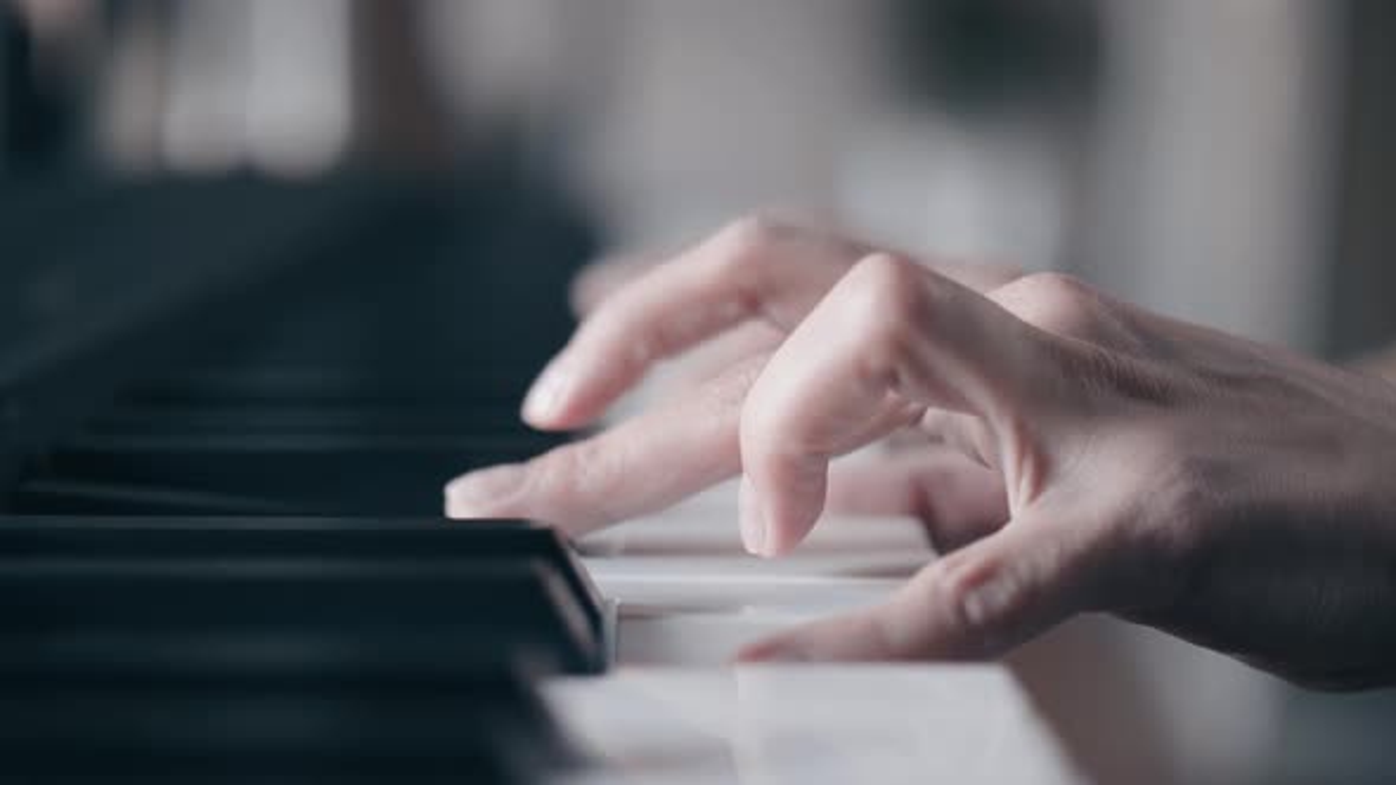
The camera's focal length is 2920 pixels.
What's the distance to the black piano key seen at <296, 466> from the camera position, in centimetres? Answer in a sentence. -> From the lens, the black piano key seen at <296, 466> is about 48.7 cm away.
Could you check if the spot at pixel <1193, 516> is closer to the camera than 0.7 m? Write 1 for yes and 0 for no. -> 1
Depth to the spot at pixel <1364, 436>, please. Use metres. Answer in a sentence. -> Relative to the camera, the spot at pixel <1364, 436> sits at a depth of 0.435 m.
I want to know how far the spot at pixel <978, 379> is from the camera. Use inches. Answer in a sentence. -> The spot at pixel <978, 379> sits 15.4 in from the camera.
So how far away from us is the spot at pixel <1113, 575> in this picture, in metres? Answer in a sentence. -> The spot at pixel <1113, 575> is at a depth of 0.393 m.
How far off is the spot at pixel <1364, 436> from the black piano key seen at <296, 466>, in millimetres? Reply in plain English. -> Straight-line distance, the black piano key seen at <296, 466> to the spot at pixel <1364, 436>: 174 mm.
